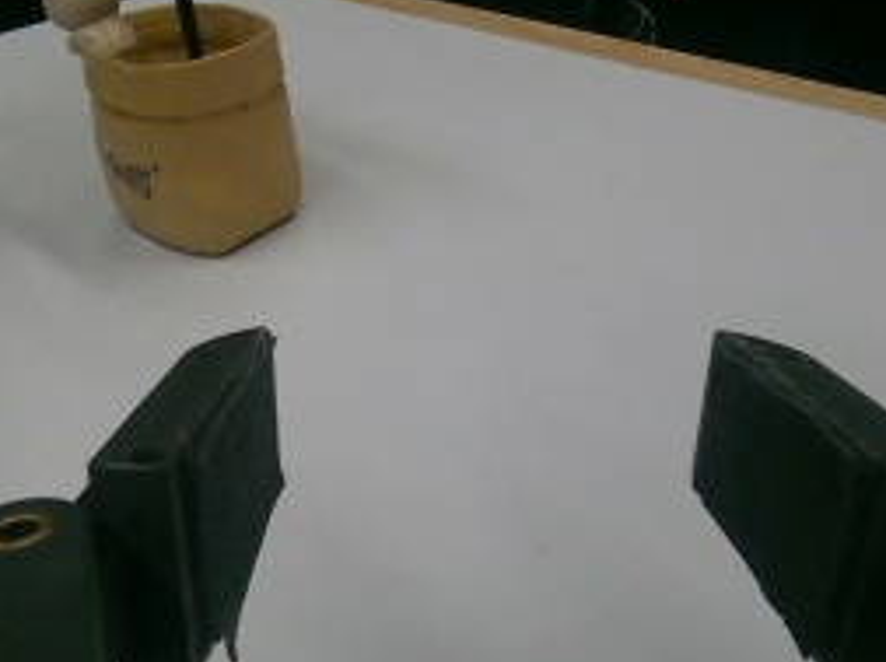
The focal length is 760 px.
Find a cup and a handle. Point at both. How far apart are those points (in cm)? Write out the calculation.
Cup: at (197, 127), depth ≈ 27.2 cm
Handle: at (187, 1), depth ≈ 28.2 cm
Offset across the image ≈ 5.1 cm
Depth offset = 28.2 - 27.2 = 1.0 cm
Distance = √(offset across the image² + depth offset²) = √(5.1² + 1.0²) = 5.2 cm
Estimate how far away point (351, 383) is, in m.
0.244
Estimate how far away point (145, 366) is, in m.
0.254
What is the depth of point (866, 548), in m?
0.073
